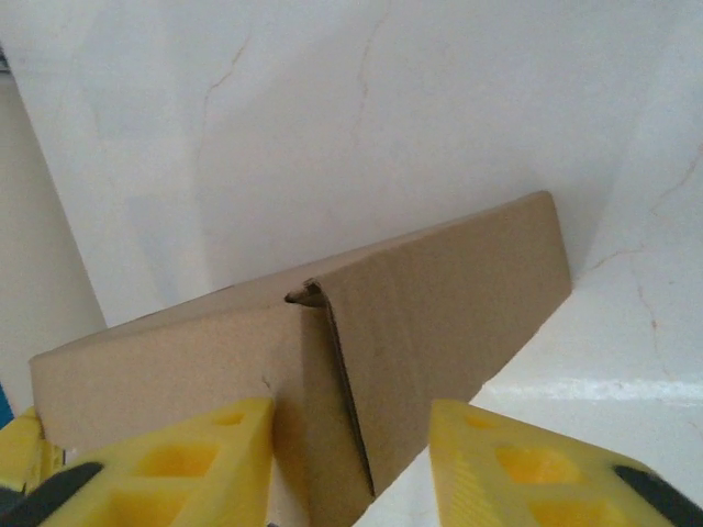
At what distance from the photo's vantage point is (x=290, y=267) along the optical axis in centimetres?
33.3

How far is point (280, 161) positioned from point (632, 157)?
21.4 centimetres

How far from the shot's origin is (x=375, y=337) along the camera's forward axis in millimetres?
96

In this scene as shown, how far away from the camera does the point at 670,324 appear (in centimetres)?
18.5

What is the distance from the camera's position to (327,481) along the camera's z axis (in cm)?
8.5

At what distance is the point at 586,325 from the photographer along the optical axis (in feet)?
0.68

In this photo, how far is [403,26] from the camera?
22.5 cm

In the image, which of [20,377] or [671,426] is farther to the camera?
[20,377]

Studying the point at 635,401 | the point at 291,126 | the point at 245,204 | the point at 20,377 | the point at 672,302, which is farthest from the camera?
the point at 20,377

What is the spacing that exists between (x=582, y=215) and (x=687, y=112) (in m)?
0.05

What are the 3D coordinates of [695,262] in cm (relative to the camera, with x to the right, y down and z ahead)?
(14.1, 0.0, 17.4)

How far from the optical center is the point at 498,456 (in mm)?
70

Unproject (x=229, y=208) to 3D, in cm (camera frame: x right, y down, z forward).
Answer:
(-10.1, -4.7, 36.3)

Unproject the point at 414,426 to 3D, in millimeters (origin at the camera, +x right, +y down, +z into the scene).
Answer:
(16, 40, 105)

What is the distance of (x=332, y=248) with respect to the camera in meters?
0.30

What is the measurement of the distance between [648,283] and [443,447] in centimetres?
15.8

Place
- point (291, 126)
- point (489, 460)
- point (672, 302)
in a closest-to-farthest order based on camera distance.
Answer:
point (489, 460)
point (672, 302)
point (291, 126)

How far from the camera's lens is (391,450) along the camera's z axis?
0.320 feet

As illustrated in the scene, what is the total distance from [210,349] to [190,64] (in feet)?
1.01

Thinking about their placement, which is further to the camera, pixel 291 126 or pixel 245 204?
pixel 245 204

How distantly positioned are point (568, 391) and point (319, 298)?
188 millimetres

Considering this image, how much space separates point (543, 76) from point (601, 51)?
23 mm

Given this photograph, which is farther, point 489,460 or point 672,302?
point 672,302
